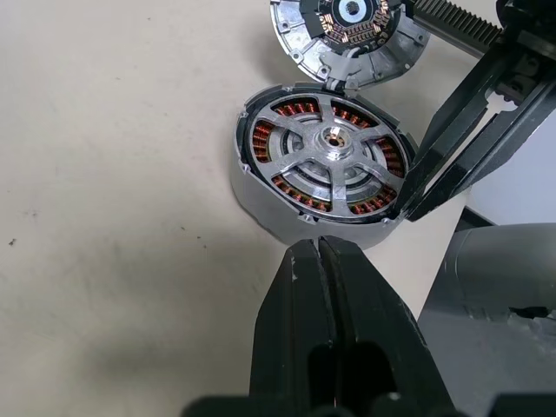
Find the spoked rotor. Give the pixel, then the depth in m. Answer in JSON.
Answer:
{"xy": [333, 139], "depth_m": 0.160}

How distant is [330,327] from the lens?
63 mm

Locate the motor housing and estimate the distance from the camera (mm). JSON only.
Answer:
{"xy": [260, 204], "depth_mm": 147}

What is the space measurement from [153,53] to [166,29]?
0.025 metres

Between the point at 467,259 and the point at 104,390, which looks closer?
the point at 104,390

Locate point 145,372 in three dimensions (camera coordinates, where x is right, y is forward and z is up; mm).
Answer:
(-44, 111, -53)

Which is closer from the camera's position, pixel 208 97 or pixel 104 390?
pixel 104 390

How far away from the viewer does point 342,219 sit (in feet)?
0.460

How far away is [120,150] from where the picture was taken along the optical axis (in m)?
0.152

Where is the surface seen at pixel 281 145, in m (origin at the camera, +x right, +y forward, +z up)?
(0.001, 0.155, 0.030)

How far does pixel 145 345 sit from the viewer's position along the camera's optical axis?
115mm

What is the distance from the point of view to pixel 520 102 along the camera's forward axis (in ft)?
0.430

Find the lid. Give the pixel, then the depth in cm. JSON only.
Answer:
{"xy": [347, 30], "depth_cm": 17.5}

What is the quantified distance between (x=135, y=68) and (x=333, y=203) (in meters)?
0.130

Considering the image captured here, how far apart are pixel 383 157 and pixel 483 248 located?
0.232 meters

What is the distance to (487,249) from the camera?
32.6cm

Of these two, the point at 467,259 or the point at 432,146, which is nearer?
the point at 432,146

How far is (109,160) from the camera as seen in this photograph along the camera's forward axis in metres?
0.148

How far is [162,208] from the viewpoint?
0.144m

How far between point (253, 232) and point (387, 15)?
0.421 ft
